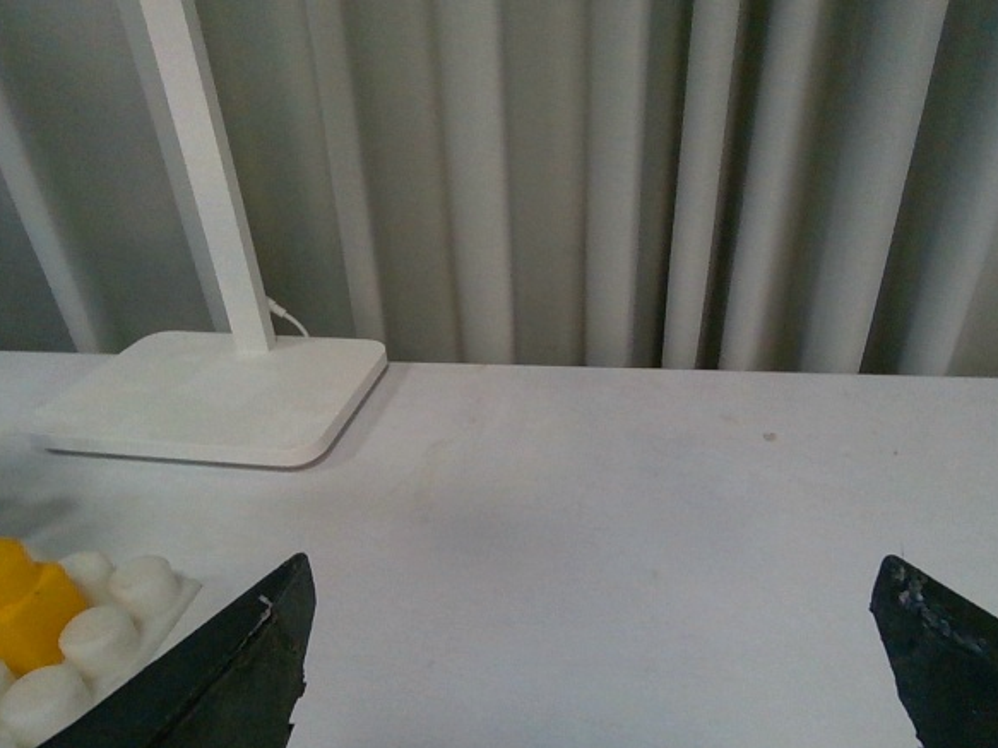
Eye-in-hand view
The alignment correction needed for the yellow block at [28, 599] in the end effector's frame is 19.9 cm to the left and 12.0 cm down.
Measured along the approach axis, the fingertips are short of the yellow block at [28, 599] by 11.3 cm.
